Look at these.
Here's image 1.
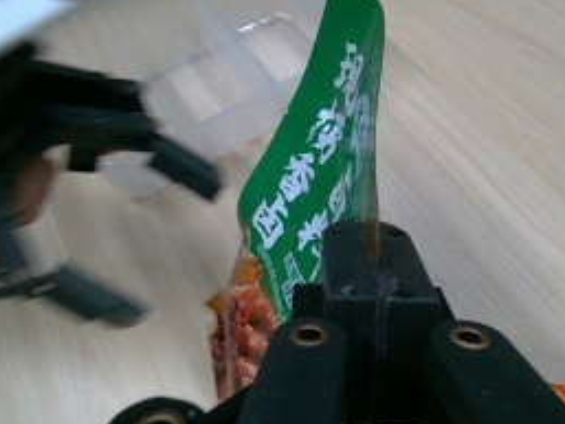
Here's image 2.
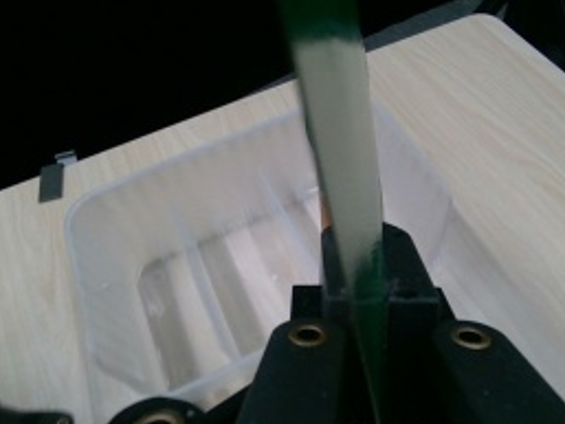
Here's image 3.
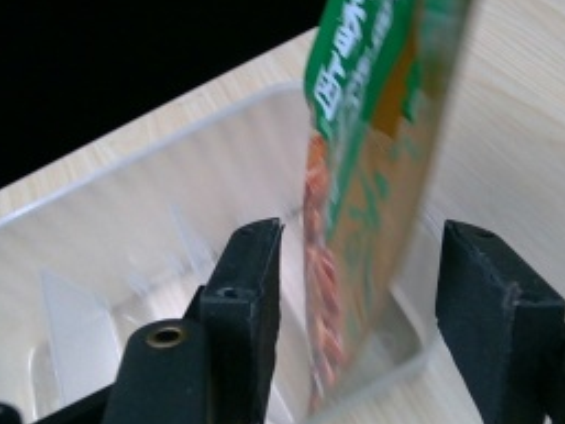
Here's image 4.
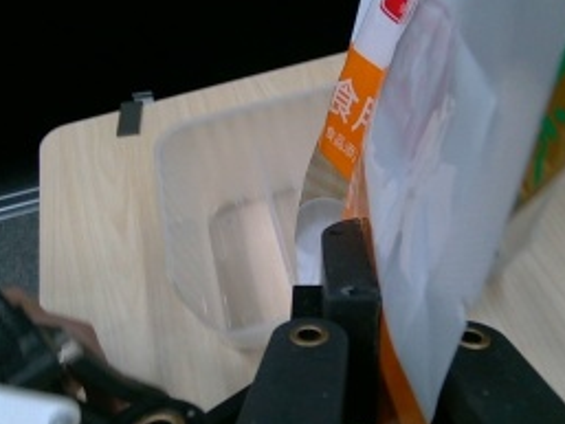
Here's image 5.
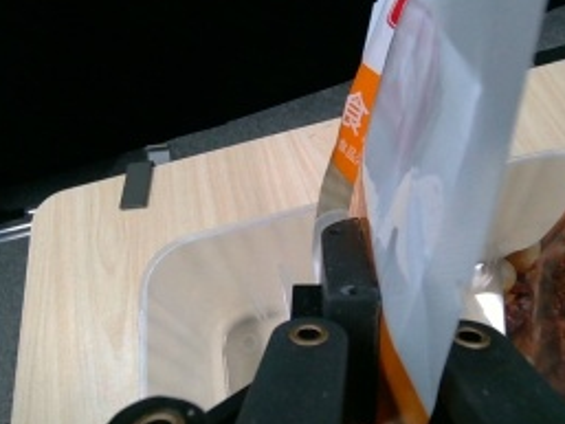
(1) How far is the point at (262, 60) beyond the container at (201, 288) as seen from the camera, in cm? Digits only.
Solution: 58.3
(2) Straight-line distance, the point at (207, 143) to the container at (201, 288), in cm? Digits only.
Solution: 96.7
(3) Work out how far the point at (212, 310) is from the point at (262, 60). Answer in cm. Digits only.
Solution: 64.9
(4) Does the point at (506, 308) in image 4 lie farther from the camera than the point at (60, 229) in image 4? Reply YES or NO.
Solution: NO
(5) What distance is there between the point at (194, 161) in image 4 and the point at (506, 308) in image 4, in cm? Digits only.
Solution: 24.9
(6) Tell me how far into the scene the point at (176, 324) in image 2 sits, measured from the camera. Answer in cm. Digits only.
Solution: 37.5
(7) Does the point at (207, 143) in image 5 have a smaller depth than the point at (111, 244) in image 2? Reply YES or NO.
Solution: NO
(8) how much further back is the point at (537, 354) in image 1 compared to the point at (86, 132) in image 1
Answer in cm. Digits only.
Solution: 4.5
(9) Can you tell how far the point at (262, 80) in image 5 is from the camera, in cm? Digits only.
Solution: 88.8
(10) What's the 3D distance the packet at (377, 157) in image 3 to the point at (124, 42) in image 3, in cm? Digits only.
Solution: 71.9
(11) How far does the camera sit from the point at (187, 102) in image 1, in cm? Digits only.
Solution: 42.4
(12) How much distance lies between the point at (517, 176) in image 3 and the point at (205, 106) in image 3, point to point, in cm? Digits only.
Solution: 23.8
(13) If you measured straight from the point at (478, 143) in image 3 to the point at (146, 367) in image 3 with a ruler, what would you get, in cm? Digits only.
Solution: 29.5
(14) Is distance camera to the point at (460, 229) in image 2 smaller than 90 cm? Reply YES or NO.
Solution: YES
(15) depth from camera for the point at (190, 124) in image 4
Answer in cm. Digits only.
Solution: 33.3
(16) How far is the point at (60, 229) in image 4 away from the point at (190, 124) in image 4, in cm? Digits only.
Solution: 16.3
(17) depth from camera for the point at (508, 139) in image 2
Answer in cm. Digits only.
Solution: 43.9
